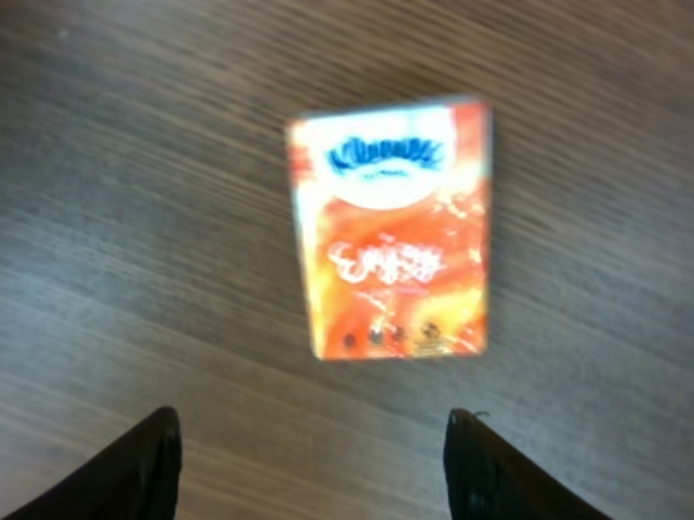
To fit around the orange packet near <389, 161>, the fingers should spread 5.3 centimeters.
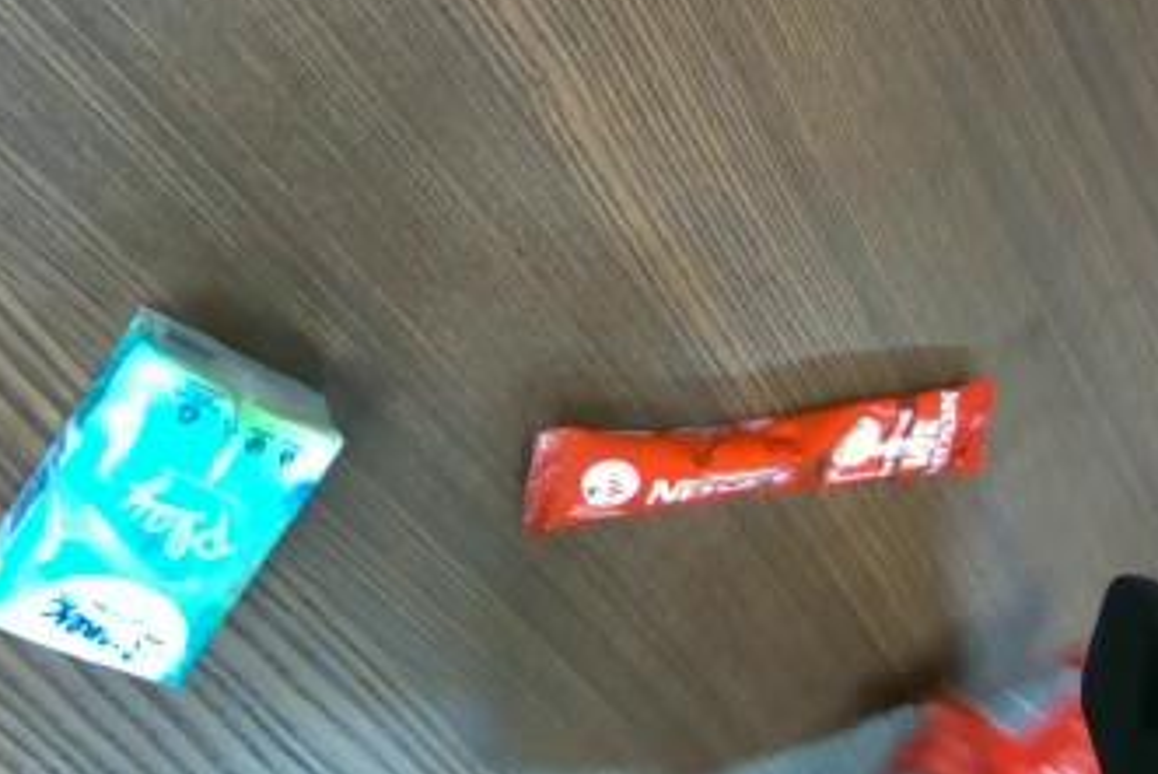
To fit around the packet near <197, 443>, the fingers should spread 5.2 centimeters.
